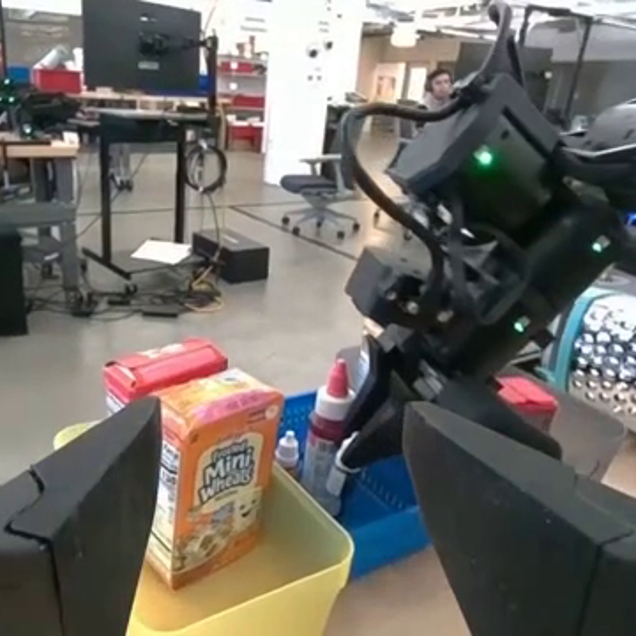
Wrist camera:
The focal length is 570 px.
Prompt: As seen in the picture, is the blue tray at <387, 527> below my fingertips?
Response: Yes.

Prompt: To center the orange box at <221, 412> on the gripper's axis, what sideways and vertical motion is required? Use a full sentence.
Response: In the gripper frame, pointing the fingers straight at the orange box at <221, 412> calls for a shift of 1.7cm left and 10.1cm down.

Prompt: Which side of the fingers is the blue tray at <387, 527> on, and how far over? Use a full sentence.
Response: To be in line with the blue tray at <387, 527>, the fingertips should slide 8.4cm right.

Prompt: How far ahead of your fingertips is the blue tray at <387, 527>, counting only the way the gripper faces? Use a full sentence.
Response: Only counting the approach direction, the blue tray at <387, 527> is forward of the fingertip plane by 19.0cm.

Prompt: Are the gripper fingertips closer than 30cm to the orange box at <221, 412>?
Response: Yes

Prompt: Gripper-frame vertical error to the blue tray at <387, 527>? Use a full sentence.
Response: In the gripper frame, the vertical correction needed to align with the blue tray at <387, 527> is 18.2cm down.

